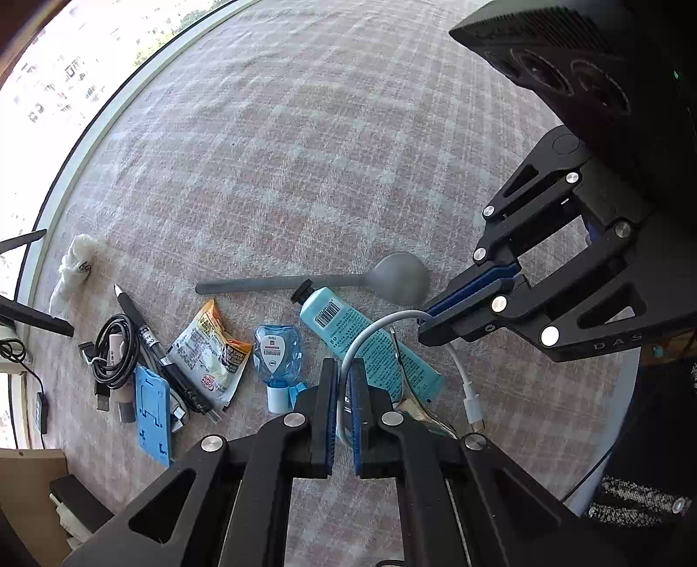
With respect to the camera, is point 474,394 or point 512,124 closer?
point 474,394

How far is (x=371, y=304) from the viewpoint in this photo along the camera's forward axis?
176 millimetres

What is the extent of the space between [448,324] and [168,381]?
18.6 cm

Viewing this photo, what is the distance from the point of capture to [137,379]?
0.153 m

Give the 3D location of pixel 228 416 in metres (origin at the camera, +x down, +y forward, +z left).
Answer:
(0.086, 0.163, 0.082)

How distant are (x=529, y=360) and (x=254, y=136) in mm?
298

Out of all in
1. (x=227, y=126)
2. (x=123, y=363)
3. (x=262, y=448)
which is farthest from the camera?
(x=227, y=126)

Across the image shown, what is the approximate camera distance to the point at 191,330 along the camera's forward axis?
16.7 cm

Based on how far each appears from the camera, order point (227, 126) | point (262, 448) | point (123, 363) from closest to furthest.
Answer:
point (262, 448), point (123, 363), point (227, 126)

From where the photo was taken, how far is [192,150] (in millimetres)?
198

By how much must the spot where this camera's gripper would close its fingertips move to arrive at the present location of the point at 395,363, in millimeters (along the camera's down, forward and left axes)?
(4, 17, -30)

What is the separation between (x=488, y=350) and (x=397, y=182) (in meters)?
0.143

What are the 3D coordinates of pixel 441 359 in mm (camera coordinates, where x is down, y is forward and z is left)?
(44, 169, -66)

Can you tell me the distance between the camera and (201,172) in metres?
0.193

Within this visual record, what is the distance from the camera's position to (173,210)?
18.8 centimetres

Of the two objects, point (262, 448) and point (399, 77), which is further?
point (399, 77)

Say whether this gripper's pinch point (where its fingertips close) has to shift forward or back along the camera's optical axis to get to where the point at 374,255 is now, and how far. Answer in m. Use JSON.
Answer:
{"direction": "forward", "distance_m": 0.052}

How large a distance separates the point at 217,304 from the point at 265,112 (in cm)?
18.4

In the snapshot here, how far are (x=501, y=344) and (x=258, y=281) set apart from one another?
181 millimetres

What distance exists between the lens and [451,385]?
0.167 m

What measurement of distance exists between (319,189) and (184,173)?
131mm

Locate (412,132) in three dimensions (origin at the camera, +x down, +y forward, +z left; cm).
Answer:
(-14.5, 20.2, -6.1)

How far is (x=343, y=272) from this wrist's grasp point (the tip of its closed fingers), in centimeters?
7.0

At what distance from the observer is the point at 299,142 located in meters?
0.198

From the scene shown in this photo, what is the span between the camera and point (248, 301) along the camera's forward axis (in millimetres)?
176

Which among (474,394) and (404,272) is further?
(404,272)

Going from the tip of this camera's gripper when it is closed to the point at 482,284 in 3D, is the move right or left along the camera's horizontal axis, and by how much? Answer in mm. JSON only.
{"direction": "right", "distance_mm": 59}
